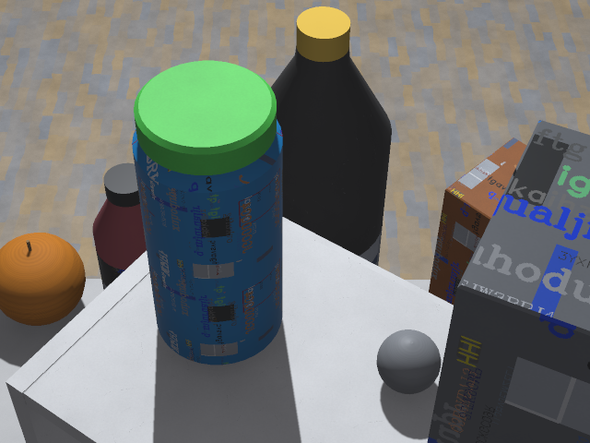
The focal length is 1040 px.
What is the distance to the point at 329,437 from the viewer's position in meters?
0.473

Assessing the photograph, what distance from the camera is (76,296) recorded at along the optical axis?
31.50 inches

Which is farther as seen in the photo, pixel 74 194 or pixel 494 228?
pixel 74 194

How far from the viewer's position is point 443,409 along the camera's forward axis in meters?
0.310

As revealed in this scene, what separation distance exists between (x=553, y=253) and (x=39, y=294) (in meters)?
0.565

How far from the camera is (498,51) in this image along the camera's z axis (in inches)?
81.78

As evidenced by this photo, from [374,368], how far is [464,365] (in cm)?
21.0

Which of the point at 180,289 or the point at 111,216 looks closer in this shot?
the point at 180,289

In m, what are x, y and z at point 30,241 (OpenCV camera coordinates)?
(-0.201, 0.015, 0.794)

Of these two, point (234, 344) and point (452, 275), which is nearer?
point (234, 344)

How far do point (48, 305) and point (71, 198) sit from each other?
1.024m

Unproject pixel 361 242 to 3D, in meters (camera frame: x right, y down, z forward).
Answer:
(0.042, 0.013, 0.661)

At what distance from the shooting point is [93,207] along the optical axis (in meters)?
1.771

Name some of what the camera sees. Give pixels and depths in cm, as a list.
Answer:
- ball (408, 362): 46.9 cm

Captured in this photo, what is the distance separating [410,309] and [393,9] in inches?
67.78

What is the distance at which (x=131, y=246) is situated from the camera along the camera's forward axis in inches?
28.59

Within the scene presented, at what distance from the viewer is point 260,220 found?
0.433 metres

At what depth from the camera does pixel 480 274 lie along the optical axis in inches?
10.75
